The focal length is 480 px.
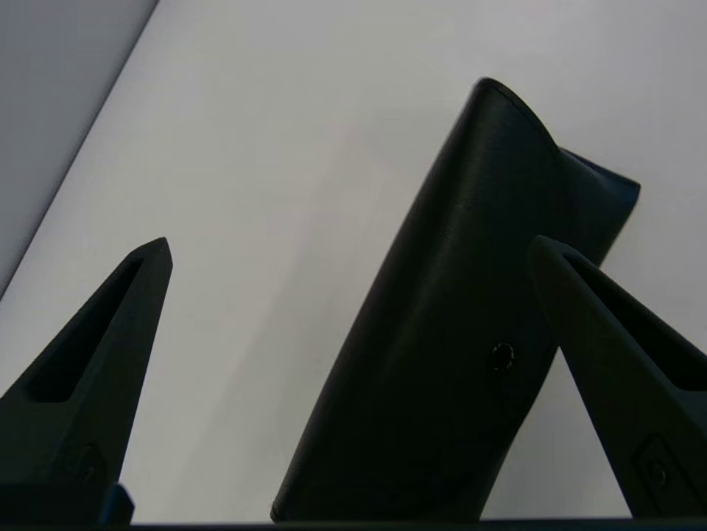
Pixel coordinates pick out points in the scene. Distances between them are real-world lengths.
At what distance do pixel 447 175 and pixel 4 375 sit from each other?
24.7 cm

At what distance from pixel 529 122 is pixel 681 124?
73 millimetres

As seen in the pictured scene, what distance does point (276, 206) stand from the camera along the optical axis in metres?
0.222

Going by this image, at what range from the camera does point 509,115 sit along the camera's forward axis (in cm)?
16.8

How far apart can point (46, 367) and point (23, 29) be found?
185mm

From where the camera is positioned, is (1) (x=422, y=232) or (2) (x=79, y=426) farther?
(1) (x=422, y=232)

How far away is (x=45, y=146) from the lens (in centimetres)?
22.5

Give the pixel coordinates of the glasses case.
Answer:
(445,332)

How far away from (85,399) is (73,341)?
16 millimetres

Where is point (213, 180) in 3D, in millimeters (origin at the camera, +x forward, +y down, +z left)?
(230, -42, 69)

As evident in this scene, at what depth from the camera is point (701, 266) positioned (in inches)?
7.35

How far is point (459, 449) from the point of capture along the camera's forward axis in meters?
0.164

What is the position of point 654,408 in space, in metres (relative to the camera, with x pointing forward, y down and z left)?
(0.080, 0.023, -0.049)

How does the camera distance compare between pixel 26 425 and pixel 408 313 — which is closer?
pixel 26 425

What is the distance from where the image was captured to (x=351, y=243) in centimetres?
21.3

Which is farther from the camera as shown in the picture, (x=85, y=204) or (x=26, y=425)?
(x=85, y=204)

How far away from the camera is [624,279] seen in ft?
0.627

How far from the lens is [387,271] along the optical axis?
17.4cm
